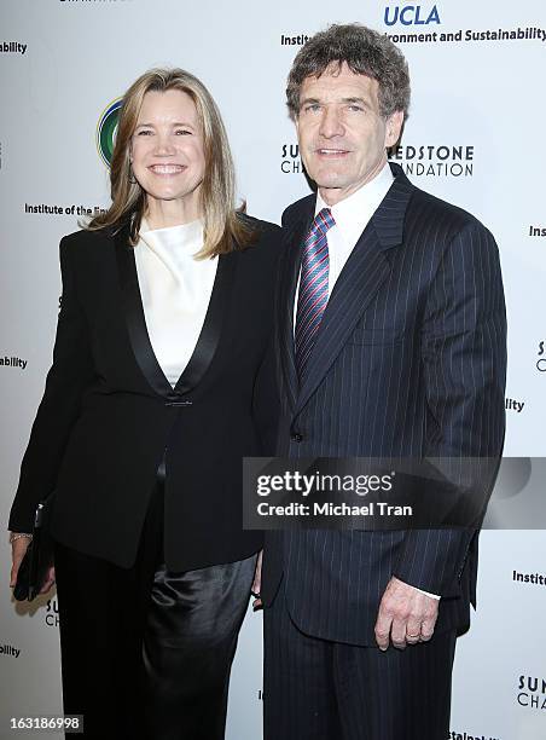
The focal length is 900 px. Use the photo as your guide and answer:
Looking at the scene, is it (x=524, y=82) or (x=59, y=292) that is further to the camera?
(x=59, y=292)

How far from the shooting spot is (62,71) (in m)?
2.78

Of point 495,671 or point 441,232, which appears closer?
point 441,232

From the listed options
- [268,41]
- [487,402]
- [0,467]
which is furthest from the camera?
[0,467]

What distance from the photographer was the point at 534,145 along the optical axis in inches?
88.5

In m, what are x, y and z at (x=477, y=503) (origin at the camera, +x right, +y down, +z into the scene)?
(0.41, 0.27, 1.81)

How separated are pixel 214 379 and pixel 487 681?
1.23 metres

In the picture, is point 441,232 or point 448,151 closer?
point 441,232

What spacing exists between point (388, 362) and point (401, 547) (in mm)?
398

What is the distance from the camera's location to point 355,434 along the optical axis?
1886 millimetres

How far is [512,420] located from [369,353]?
0.72m

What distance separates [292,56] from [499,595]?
1.59 meters

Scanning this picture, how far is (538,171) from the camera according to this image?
2256mm

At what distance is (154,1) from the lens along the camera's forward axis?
2.63 metres

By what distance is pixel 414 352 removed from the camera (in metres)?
1.84

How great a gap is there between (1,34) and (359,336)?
1.76 m

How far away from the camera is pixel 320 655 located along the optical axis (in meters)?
2.08

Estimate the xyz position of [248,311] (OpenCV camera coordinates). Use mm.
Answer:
(-58, -136, 2098)

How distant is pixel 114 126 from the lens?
2732 millimetres

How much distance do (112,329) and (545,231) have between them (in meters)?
1.10

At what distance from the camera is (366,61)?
1922 mm

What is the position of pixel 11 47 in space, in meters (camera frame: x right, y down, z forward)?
(-0.83, -1.02, 2.85)

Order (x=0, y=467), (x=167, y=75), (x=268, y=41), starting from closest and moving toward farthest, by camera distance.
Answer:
(x=167, y=75)
(x=268, y=41)
(x=0, y=467)
